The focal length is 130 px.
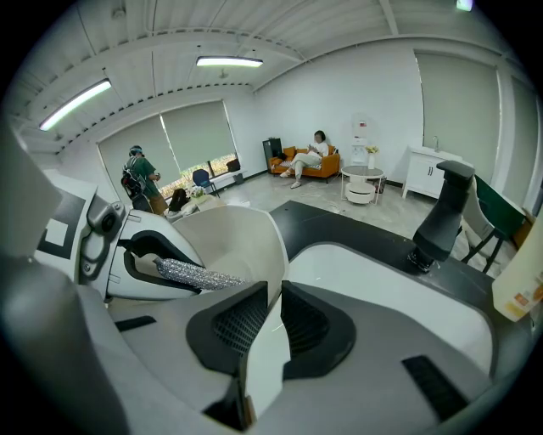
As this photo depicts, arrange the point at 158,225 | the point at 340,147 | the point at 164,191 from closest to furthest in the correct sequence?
the point at 158,225, the point at 340,147, the point at 164,191

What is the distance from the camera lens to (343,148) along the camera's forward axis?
2357 mm

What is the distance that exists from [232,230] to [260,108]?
459.1 cm

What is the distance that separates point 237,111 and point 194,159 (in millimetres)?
1871

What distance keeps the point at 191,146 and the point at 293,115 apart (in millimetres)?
2773

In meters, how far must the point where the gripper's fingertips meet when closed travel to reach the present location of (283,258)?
0.042

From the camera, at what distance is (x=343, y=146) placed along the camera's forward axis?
234.2cm

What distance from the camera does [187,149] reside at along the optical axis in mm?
2778

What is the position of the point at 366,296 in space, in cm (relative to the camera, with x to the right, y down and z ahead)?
(15.8, 13.3, 17.0)

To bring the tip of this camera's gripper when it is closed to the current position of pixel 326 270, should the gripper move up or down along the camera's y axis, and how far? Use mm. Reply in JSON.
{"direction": "down", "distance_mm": 50}

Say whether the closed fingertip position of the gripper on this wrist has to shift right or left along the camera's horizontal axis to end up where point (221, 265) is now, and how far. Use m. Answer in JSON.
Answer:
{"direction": "left", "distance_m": 0.106}

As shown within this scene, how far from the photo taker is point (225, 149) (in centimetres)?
336.2

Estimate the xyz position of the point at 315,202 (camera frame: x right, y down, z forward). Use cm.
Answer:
(65.3, -24.0, 192.3)

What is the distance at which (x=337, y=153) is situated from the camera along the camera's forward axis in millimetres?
2503

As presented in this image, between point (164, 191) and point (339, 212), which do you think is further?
point (164, 191)

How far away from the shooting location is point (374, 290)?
17.0 cm

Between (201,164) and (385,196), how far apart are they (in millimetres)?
4220

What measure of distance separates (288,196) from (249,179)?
202.0cm

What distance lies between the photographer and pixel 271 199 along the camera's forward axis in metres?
2.369

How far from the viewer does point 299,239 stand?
30.1 cm

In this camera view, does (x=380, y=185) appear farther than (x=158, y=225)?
Yes

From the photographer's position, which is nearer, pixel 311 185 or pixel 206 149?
pixel 311 185

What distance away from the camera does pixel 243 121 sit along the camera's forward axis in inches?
129.40

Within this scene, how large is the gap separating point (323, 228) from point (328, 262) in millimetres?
96

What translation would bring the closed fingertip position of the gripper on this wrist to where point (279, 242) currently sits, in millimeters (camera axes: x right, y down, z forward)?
(15, -22, 52)

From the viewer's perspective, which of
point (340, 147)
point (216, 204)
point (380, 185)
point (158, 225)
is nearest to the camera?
point (158, 225)

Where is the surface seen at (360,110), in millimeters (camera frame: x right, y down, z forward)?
(1627, -2004, 1697)
